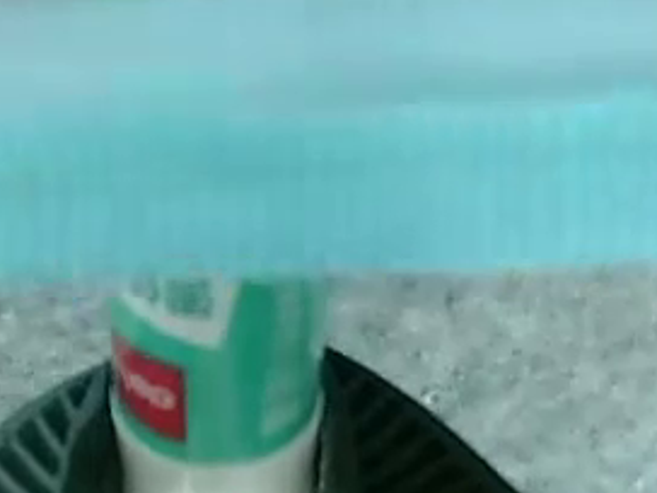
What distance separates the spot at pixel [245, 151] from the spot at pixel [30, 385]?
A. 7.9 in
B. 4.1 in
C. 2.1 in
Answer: B.
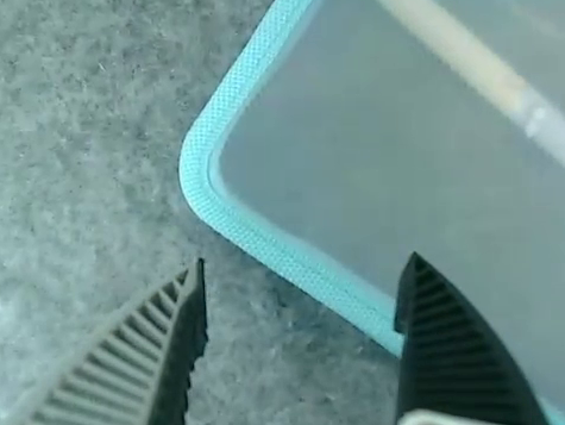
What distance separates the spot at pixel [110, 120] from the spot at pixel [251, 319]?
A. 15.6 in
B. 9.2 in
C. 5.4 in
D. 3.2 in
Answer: D.
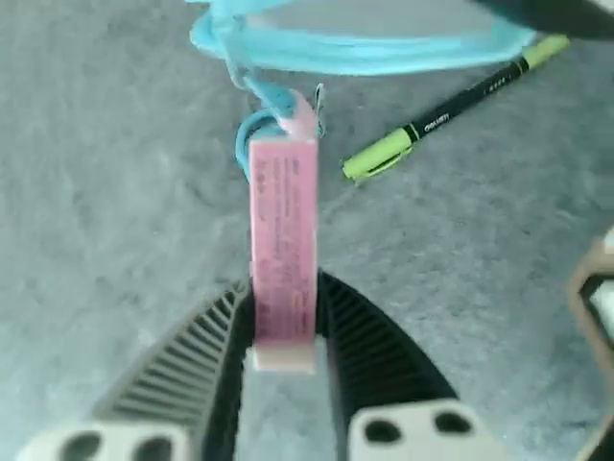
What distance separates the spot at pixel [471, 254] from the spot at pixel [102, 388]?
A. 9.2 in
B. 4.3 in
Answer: A.
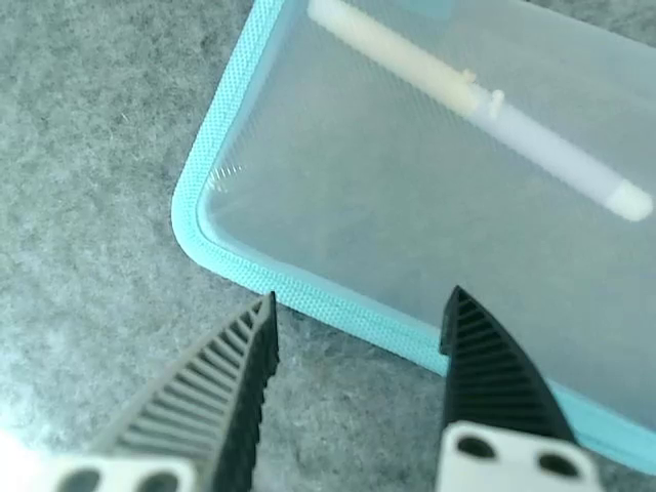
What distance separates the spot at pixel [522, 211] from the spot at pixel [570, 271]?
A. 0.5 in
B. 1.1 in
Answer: B.
